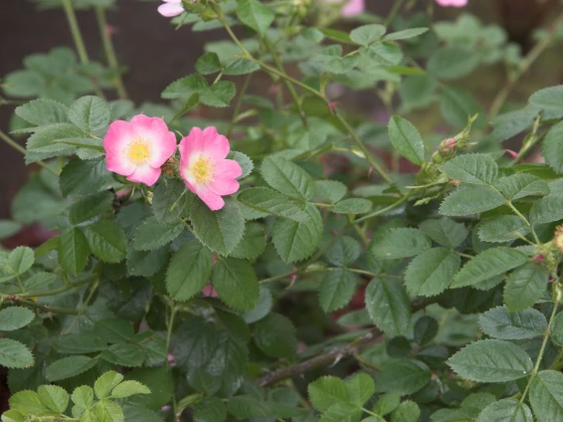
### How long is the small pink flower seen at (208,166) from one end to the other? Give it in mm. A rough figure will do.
41 mm.

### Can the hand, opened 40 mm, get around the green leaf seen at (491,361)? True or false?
True.

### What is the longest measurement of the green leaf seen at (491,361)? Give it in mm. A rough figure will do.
40 mm.

